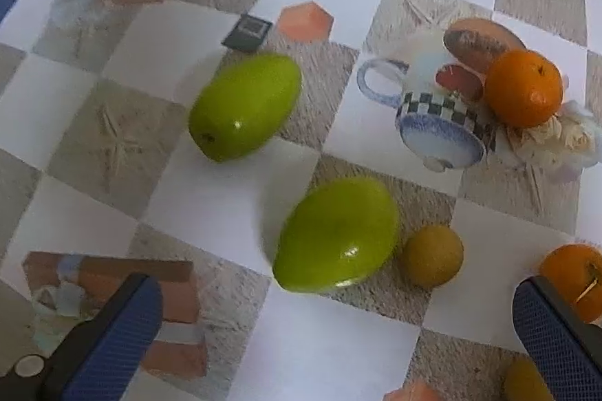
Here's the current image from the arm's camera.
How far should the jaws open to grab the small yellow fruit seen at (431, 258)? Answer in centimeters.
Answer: 2.6 cm
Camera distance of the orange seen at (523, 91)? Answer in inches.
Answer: 7.1 in
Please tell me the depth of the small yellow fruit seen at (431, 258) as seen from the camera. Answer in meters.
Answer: 0.157 m
